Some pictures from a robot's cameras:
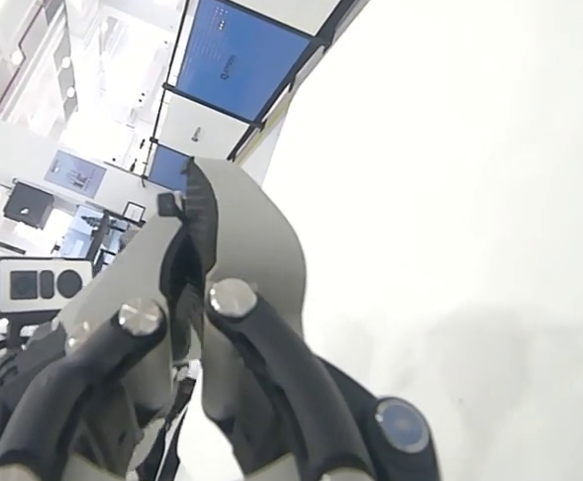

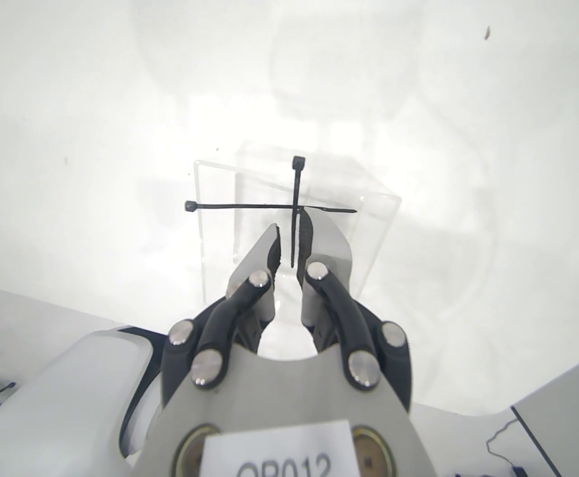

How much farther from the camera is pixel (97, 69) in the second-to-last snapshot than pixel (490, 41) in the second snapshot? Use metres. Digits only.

7.538

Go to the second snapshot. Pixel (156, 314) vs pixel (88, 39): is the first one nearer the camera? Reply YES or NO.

NO

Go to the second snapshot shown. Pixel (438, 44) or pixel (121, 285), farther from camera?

pixel (121, 285)

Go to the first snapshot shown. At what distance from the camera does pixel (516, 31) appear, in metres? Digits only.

0.274

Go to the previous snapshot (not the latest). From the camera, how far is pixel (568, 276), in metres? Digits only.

0.196

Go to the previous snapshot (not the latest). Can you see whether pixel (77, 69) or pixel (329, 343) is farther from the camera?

pixel (77, 69)

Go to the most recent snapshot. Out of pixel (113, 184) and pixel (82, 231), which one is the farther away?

pixel (82, 231)

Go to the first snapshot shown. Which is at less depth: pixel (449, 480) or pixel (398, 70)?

pixel (449, 480)

